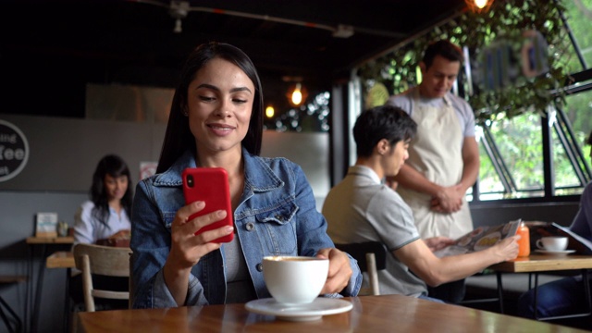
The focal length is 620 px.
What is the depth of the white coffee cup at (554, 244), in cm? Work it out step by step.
Edge pixels: (536, 243), (568, 244)
Actual size ~ 14.5 cm
Apparent size = sqrt((568 - 536)**2 + (244 - 243)**2) = 32 px
Depth = focal length * actual size / apparent size = 620 * 14.5 / 32 = 280.9 cm
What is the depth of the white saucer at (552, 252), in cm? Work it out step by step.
Edge pixels: (533, 251), (575, 252)
Actual size ~ 18.6 cm
Apparent size = sqrt((575 - 533)**2 + (252 - 251)**2) = 42 px
Depth = focal length * actual size / apparent size = 620 * 18.6 / 42 = 274.6 cm
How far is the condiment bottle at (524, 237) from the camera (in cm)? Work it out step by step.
Edge pixels: (522, 221), (524, 257)
Actual size ~ 15.8 cm
Apparent size = sqrt((524 - 522)**2 + (257 - 221)**2) = 36 px
Depth = focal length * actual size / apparent size = 620 * 15.8 / 36 = 272.1 cm
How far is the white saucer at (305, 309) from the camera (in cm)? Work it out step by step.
Edge pixels: (245, 308), (353, 307)
Actual size ~ 17.4 cm
Apparent size = sqrt((353 - 245)**2 + (308 - 307)**2) = 108 px
Depth = focal length * actual size / apparent size = 620 * 17.4 / 108 = 99.9 cm
